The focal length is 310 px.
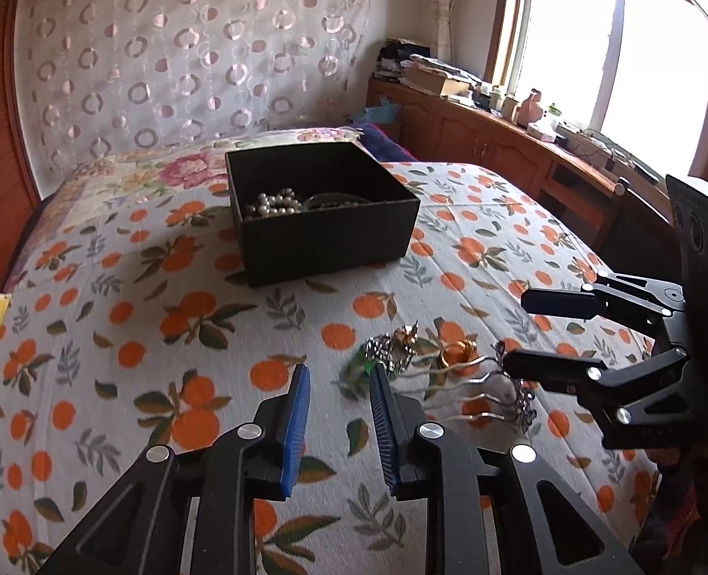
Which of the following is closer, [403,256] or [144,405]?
[144,405]

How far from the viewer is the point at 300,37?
1488mm

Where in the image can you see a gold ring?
[456,354]

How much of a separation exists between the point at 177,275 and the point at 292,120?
2085mm

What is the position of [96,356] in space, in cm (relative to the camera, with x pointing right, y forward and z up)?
(-17.0, 14.6, -4.5)

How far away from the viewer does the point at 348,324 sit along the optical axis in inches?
7.78

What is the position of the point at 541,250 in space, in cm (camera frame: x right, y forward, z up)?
(21.8, 30.7, 4.4)

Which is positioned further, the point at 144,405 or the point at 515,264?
the point at 515,264

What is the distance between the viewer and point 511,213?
360 millimetres

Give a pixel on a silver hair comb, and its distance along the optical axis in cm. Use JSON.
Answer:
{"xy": [478, 397], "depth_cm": 16.9}

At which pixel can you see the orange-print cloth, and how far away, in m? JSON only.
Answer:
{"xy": [167, 317], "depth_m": 0.179}

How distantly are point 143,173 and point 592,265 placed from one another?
1.302 meters

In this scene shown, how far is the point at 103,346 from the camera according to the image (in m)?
0.152

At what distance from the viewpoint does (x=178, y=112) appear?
1478 millimetres

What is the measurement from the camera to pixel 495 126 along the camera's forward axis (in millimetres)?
1247

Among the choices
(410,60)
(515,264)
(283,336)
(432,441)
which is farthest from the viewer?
(410,60)

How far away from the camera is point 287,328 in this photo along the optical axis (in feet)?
0.618

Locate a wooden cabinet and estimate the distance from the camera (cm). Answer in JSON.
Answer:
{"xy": [516, 158], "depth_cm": 121.2}

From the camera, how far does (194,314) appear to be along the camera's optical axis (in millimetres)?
185

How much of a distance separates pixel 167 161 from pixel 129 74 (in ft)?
3.241

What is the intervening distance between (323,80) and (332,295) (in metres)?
2.136

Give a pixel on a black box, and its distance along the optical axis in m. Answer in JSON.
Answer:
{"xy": [321, 237], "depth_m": 0.200}
